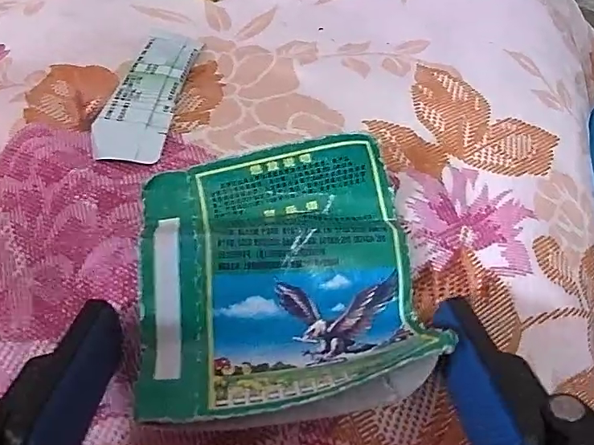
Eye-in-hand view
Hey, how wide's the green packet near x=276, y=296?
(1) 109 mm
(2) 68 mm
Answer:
(2) 68 mm
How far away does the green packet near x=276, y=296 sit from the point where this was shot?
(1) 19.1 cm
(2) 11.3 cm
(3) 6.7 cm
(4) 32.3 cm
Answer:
(2) 11.3 cm
